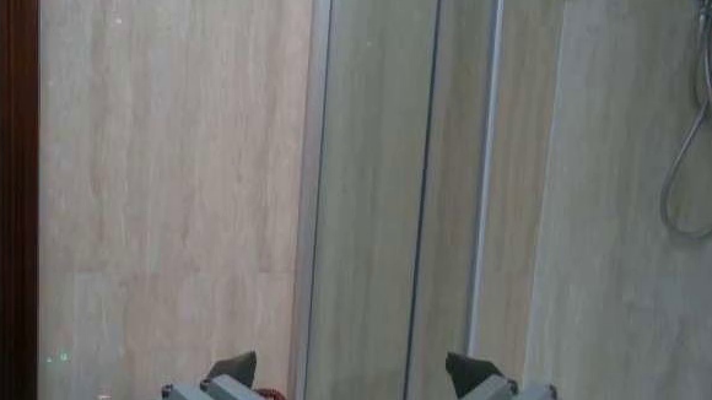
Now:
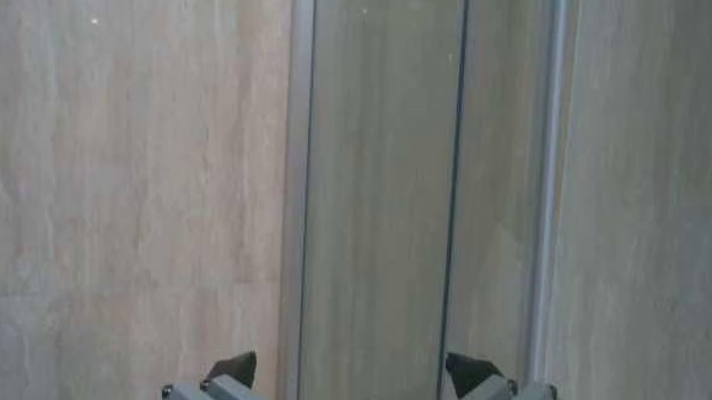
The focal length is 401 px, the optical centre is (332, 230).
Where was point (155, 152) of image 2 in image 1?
[201, 167]
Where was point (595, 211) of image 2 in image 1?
[570, 227]
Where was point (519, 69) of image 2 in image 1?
[466, 125]
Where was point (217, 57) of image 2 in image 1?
[250, 93]
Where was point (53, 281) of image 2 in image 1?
[123, 263]
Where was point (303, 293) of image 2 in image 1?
[314, 283]
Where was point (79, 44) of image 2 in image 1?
[148, 85]
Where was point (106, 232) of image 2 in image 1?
[163, 227]
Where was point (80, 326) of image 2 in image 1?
[141, 299]
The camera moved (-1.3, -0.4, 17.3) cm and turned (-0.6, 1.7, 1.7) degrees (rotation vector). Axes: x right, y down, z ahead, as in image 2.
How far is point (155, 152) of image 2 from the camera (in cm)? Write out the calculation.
Same point in image 1: (201, 167)
Lens distortion: small, but non-square pixels can throw off triangulation
Depth by eye ~ 63.4 cm
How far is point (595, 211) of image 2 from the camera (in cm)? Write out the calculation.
Same point in image 1: (570, 227)
Lens distortion: small
With the camera's turn undone = (570, 227) rotated by (0.6, -1.7, -1.7) degrees = (554, 216)
Shift in x = 554 - 595 = -41 px
Pixels from centre = 554 - 332 = 222 px
Depth = (focal length * move right - pixels from centre * move ahead) / shift = (401 * (-1.3) - 222 * 17.3) / (-41) = (-521.3 - 3840.6) / (-41) = -4361.9 / (-41) = 106.4 cm
